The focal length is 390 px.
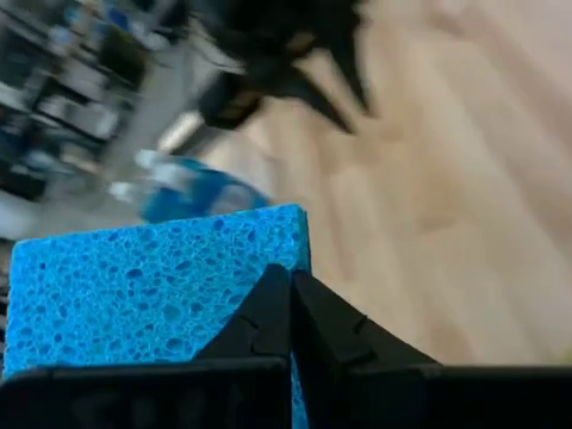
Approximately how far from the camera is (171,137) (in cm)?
94.4

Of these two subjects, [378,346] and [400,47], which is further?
[400,47]

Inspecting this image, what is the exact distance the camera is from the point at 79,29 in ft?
12.39

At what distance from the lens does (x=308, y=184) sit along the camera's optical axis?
55.6cm

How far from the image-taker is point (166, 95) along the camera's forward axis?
11.719 feet

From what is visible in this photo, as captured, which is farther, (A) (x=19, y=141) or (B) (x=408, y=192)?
(A) (x=19, y=141)

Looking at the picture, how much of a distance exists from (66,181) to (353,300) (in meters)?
4.83

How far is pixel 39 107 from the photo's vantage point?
12.737ft

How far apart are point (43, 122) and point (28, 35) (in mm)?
849

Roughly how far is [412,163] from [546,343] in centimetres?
21.9

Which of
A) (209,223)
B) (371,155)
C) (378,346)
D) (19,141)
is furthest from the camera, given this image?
(19,141)

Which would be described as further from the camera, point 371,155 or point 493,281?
point 371,155

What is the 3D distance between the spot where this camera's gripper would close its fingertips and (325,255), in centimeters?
37.7

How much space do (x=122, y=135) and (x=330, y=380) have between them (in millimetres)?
4500

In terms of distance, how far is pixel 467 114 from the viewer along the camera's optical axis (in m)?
0.42

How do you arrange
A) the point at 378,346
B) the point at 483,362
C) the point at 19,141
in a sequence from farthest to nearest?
the point at 19,141 → the point at 483,362 → the point at 378,346

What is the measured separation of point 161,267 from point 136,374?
86 mm

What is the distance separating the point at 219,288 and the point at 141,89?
183.91 inches

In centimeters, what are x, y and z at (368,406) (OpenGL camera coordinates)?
(1.1, -2.6, -5.2)

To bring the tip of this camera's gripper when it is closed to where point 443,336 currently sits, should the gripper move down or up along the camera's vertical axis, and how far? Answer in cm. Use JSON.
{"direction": "down", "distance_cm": 8.9}

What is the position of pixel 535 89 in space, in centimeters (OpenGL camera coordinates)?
(23.8, 11.9, -38.6)

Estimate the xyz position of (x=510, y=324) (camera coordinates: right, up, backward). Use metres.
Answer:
(0.181, -0.090, -0.323)

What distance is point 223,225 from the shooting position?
11.8 centimetres

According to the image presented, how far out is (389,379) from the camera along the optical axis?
47mm

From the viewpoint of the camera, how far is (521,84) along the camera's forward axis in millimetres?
398

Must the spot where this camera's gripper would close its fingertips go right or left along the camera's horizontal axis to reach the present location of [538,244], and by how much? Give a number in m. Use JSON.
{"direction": "right", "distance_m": 0.206}

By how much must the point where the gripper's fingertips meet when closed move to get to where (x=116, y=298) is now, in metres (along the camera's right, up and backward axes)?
(-0.055, -0.006, -0.007)
